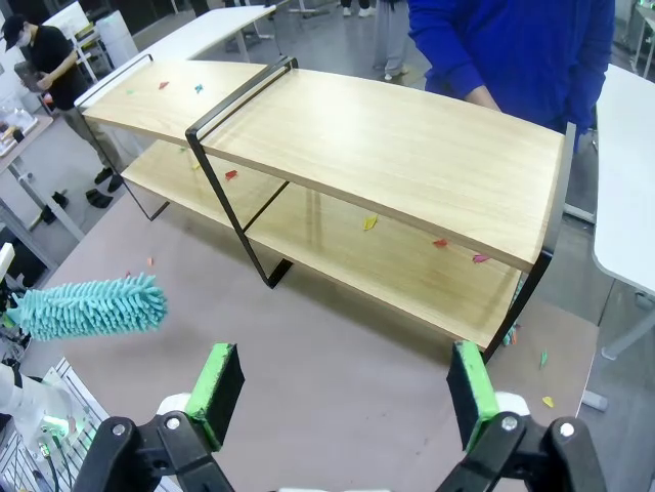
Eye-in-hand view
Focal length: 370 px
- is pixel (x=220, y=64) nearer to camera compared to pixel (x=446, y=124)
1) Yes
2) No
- 2)
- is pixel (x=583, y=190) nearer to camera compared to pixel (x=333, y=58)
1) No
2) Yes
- 2)
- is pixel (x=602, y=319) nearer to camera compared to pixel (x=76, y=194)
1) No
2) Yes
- 2)
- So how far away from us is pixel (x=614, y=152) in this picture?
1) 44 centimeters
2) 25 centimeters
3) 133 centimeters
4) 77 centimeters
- 4)
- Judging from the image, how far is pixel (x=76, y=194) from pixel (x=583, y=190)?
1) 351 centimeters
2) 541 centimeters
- 1)
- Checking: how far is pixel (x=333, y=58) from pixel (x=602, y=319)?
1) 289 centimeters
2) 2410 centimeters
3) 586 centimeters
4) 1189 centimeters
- 1)
